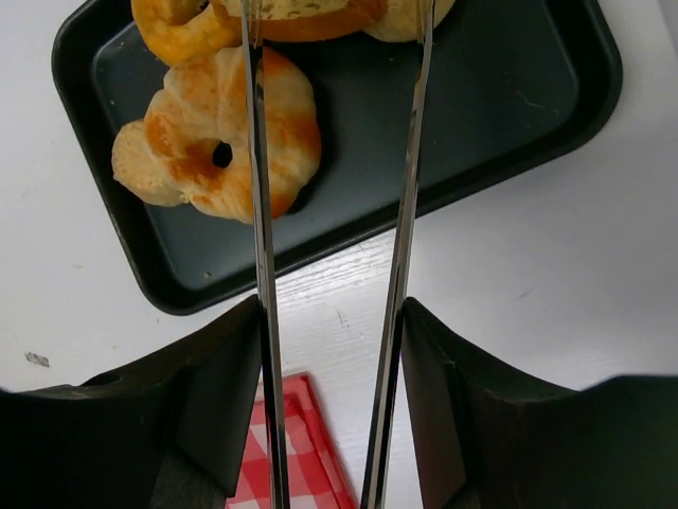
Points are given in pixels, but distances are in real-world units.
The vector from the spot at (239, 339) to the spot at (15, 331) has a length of 42.0 cm.
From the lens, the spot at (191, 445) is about 8.0 cm away.
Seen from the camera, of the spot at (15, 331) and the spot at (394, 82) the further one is the spot at (15, 331).
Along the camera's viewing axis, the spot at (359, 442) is 30.1 cm out.
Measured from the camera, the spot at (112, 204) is 31.8 cm away.
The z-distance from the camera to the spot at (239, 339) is 11.4 cm.
